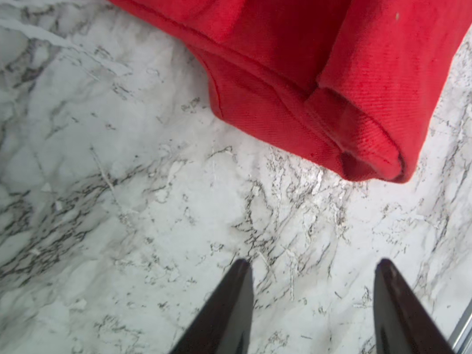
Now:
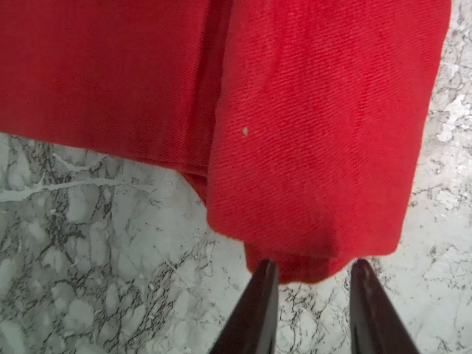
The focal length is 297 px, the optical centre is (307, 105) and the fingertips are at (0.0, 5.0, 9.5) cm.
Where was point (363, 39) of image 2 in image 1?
out of view
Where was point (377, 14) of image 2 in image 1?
out of view
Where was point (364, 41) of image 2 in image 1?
[456, 1]
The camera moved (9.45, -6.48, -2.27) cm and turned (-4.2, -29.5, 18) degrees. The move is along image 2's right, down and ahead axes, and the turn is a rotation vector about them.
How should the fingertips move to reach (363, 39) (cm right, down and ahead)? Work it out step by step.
Match in image 1: out of view, so can't triangulate
Estimated depth ≈ 12.1 cm
Right of the camera ≈ 2.3 cm
Down from the camera ≈ -2.5 cm
From the fingertips = (right, down, depth) - fingertips = (2.3, -2.5, 12.1) - (0.0, 5.0, 9.5) = (2.3, -7.5, 2.6) cm
Between the fingers? no
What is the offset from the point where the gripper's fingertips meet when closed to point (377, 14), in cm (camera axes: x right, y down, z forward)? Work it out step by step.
Match in image 1: out of view, so can't triangulate
Estimated depth ≈ 12.4 cm
Right of the camera ≈ 2.9 cm
Down from the camera ≈ -3.6 cm
From the fingertips = (right, down, depth) - fingertips = (2.9, -3.6, 12.4) - (0.0, 5.0, 9.5) = (2.9, -8.6, 2.9) cm
Between the fingers? no
